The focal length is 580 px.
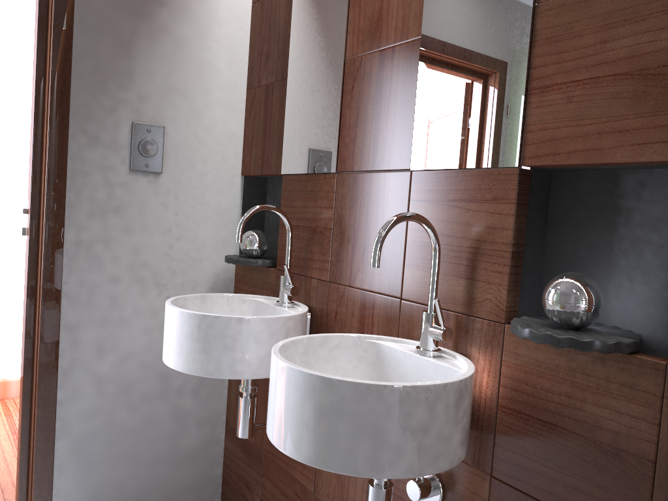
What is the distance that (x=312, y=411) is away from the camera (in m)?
1.02

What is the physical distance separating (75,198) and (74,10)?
585 mm

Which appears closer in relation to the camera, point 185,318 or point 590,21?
point 590,21

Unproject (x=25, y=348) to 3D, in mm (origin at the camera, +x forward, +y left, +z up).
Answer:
(1885, 1006, -318)

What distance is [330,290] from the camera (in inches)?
66.3

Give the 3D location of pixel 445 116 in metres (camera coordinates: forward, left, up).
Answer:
(1.32, -0.25, 0.31)

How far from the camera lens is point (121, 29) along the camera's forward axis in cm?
189

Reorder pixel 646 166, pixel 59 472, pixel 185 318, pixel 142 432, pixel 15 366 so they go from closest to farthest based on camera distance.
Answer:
pixel 646 166 < pixel 185 318 < pixel 59 472 < pixel 142 432 < pixel 15 366

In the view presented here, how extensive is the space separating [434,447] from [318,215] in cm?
88

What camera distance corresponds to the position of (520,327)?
40.5 inches

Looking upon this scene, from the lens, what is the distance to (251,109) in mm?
2128

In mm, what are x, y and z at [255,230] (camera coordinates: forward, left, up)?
(2041, 277, 70)

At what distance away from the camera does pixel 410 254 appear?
4.63 ft

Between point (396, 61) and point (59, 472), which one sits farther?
point (59, 472)

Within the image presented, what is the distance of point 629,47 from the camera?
981 millimetres

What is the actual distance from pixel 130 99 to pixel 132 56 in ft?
0.47

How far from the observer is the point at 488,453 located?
120 centimetres

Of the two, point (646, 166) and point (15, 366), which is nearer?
point (646, 166)

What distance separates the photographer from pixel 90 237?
190cm

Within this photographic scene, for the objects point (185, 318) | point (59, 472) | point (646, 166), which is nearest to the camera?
point (646, 166)

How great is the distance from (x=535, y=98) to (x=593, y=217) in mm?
262

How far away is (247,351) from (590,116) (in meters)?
0.98

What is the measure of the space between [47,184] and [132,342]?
60 cm
